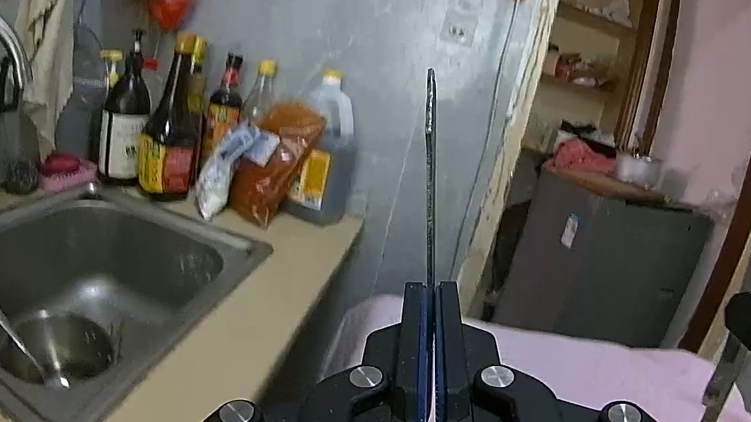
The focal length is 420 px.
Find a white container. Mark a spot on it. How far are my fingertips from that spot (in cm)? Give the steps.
Where the fingertips would meet: pixel (424, 295), depth ~ 13.1 cm
White container: pixel (319, 191), depth ~ 65.6 cm
Ahead = object depth - fingertip depth = 65.6 - 13.1 = 52.5 cm
Right of the fingertips ~ -16.9 cm
Down from the fingertips ~ -3.0 cm
Distance = sqrt(ahead**2 + right**2 + down**2) = sqrt(52.5**2 + (-16.9)**2 + (-3.0)**2) = 55.2 cm
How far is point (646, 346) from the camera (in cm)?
123.1
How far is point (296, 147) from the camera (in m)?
0.627
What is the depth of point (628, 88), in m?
1.880
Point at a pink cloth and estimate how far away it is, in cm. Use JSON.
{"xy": [585, 373], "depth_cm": 40.8}
